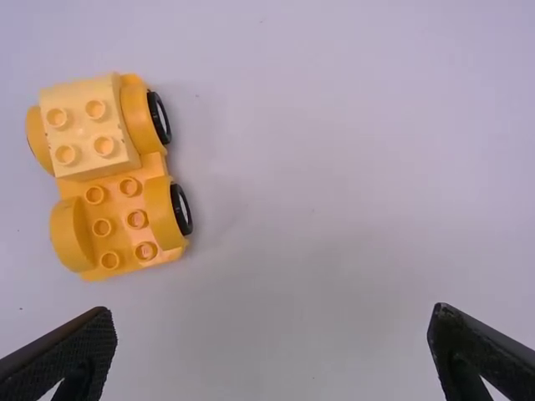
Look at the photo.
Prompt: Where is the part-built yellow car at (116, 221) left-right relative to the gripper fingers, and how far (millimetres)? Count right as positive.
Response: -73

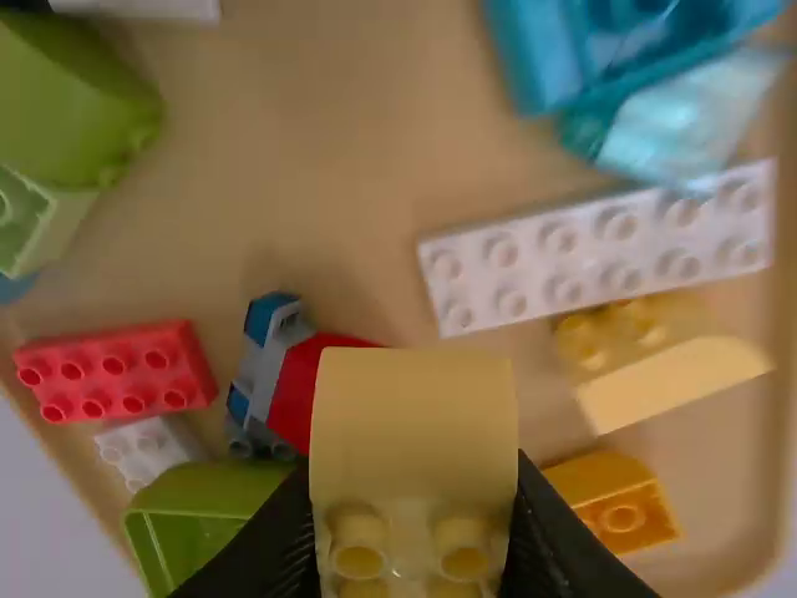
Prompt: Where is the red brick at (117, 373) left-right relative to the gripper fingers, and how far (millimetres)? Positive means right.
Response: -105

